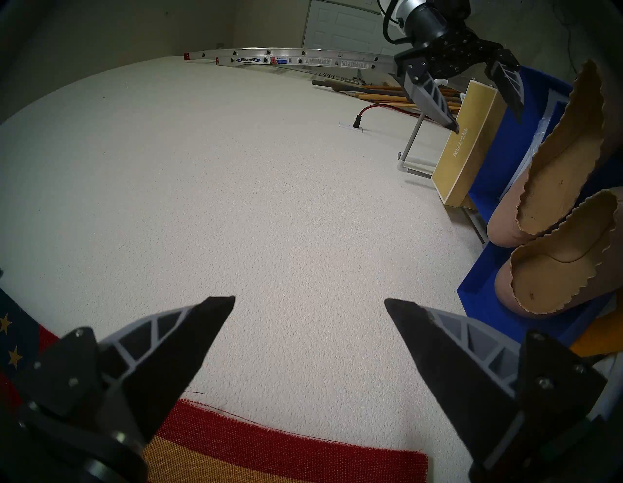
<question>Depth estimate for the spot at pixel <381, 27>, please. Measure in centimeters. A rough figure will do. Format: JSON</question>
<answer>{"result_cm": 310}</answer>
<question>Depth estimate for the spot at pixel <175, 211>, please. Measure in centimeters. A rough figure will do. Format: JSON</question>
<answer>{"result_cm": 45}</answer>
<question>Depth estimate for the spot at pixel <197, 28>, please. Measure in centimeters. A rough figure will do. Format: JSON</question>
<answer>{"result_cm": 240}</answer>
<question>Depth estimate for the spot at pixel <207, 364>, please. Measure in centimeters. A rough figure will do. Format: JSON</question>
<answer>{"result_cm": 27}</answer>
